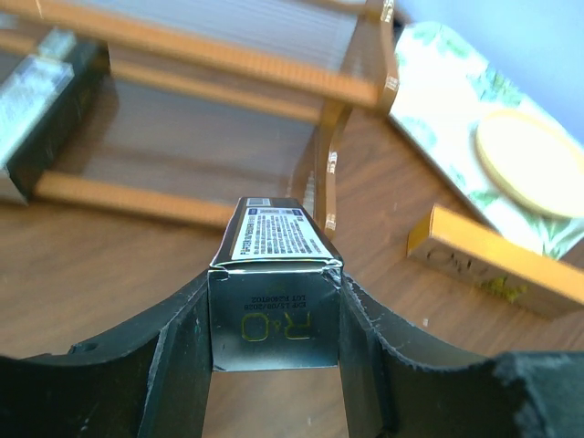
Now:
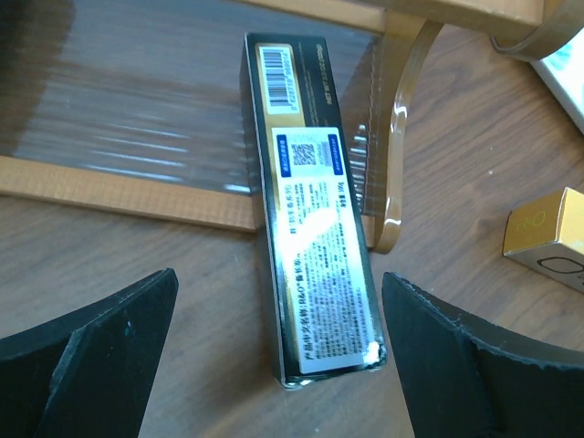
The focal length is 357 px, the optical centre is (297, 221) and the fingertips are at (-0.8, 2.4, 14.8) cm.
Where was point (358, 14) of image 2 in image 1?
[305, 113]
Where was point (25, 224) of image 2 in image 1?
[90, 226]
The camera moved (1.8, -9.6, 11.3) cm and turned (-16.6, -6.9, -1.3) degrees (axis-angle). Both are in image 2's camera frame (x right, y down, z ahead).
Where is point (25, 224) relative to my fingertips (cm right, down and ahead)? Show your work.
Match in image 1: (90, 226)
Lens distortion: small
Without the rotation = (90, 226) rotated by (16.6, 6.9, 1.3) degrees = (138, 119)
Parallax in x = 138 - 25 = 113 px
Pixels from centre = 138 - 297 = -159 px
Depth = (focal length * move right - pixels from centre * move ahead) / parallax = (357 * 1.8 - (-159) * 11.3) / 113 = (642.6 - (-1796.7)) / 113 = 2439.3 / 113 = 21.6 cm
Right of the camera ≈ -16.8 cm
Down from the camera ≈ 0.2 cm
From the fingertips = (right, down, depth) - fingertips = (-16.8, 0.2, 21.6) - (-0.8, 2.4, 14.8) = (-16.0, -2.2, 6.8) cm
Would closing now pinch that exact spot? no
